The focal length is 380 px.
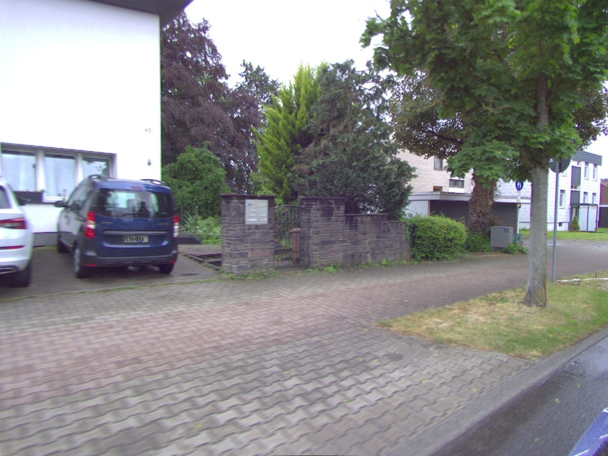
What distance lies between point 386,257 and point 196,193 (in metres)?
8.81

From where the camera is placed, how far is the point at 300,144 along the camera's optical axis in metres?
14.2

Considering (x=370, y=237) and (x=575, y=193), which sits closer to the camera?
(x=370, y=237)

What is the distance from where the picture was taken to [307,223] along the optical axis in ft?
29.9

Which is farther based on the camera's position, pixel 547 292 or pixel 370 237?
pixel 370 237

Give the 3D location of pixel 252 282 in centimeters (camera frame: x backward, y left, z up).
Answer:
(-724, 98, -100)

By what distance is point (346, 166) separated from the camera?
36.8 ft

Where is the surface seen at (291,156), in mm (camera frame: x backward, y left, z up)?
(-14593, 493, 2660)

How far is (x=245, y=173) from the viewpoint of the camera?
114 feet

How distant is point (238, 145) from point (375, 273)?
3034 centimetres

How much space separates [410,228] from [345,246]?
3.02 meters

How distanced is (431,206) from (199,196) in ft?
38.6

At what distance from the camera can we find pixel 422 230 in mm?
11613

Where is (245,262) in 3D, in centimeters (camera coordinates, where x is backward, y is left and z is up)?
(-783, 120, -67)

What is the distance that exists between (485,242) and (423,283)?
443 inches

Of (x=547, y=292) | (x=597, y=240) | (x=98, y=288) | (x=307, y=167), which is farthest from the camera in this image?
(x=597, y=240)

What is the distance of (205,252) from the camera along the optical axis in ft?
31.0

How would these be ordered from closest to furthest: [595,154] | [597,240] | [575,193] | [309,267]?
[309,267] < [597,240] < [575,193] < [595,154]

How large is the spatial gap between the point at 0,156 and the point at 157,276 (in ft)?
18.9

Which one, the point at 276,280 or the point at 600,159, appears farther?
the point at 600,159

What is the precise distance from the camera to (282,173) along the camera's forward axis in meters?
14.0

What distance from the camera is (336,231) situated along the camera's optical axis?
941 cm

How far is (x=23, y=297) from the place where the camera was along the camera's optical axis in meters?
5.50
